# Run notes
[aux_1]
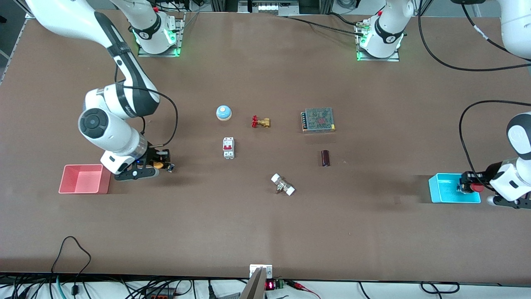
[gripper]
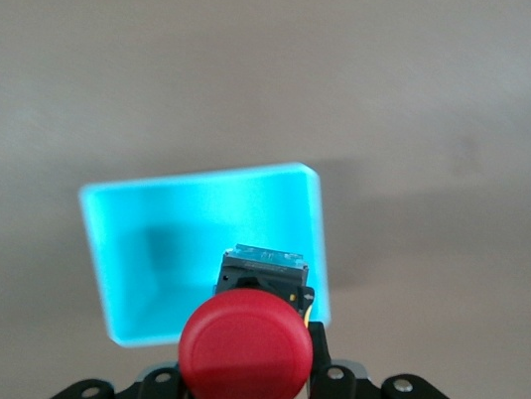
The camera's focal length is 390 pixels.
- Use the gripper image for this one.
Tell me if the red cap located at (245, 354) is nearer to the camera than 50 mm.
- no
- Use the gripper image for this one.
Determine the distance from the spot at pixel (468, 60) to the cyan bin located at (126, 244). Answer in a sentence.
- The straight-line distance between the spot at pixel (468, 60) and the cyan bin located at (126, 244) is 292 mm.
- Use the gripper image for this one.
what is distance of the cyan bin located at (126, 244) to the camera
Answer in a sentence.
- The estimated depth of the cyan bin located at (126, 244) from the camera is 287 mm.
